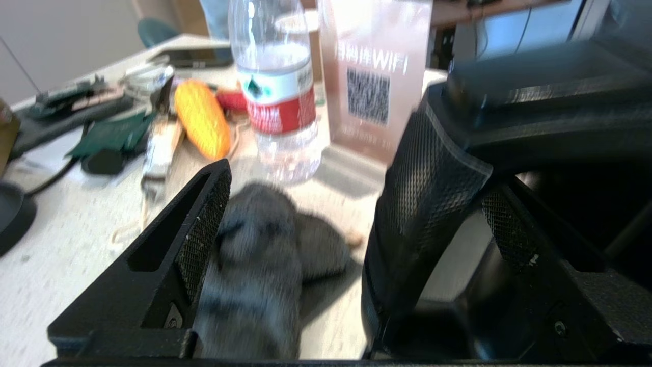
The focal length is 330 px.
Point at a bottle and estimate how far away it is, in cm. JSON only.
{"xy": [268, 28], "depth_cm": 24.5}
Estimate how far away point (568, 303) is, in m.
0.07
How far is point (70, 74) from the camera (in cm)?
141.7
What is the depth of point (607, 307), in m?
0.07
